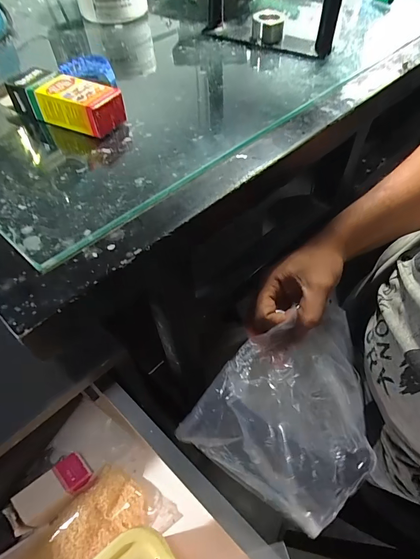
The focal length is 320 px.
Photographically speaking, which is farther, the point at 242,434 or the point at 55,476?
the point at 55,476

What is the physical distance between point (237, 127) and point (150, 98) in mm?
337

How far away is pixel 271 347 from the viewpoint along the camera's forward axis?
308 millimetres

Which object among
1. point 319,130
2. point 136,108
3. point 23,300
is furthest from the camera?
point 136,108

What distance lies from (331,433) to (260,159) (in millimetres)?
250

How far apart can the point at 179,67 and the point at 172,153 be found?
1.102 feet

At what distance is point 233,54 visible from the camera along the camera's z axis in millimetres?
425

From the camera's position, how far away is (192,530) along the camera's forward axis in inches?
14.87

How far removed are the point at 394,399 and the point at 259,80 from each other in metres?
0.356

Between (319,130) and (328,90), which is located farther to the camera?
(328,90)

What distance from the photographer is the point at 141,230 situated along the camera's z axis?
24.2 centimetres

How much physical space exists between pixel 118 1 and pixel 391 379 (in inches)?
21.84

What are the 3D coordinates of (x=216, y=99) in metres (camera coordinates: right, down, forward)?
(0.008, -0.166, 0.352)

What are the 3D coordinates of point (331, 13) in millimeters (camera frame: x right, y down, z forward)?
(123, -254, 372)

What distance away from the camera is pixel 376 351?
312 millimetres

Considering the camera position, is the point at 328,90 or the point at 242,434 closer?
the point at 242,434

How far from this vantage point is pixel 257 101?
35.2 cm

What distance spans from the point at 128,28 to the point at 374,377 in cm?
53.6

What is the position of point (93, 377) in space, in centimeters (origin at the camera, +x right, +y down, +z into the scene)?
(-13.6, 12.2, 37.0)

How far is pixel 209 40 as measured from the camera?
1.463ft

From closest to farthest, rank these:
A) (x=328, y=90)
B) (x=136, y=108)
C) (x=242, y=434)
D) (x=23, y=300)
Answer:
(x=23, y=300) < (x=242, y=434) < (x=328, y=90) < (x=136, y=108)

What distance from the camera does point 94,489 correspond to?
0.388 metres

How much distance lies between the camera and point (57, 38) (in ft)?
1.644
